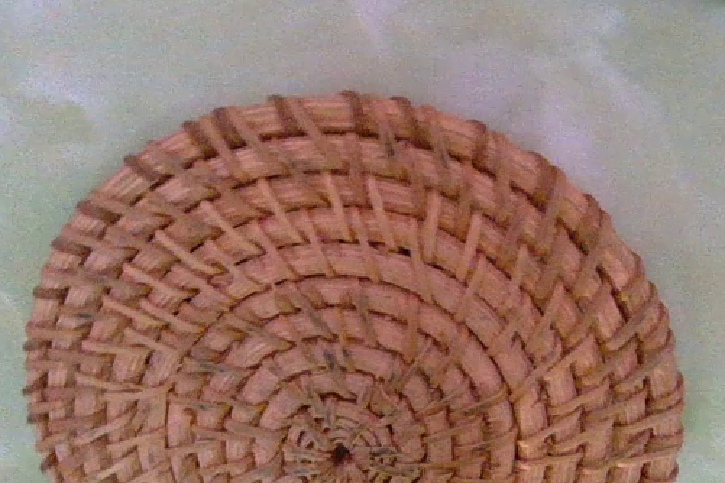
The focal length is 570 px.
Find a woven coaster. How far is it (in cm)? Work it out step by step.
Pixel: (352, 323)
Opposite edges: (26, 387), (664, 309)
Apparent size = sqrt((664 - 26)^2 + (387 - 309)^2) = 643 px
Real size ≈ 9.9 cm
Distance from the camera = focal length * real size / apparent size = 570 * 9.9 / 643 = 8.8 cm
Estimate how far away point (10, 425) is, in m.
0.100
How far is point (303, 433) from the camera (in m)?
0.090
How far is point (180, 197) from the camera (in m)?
0.080
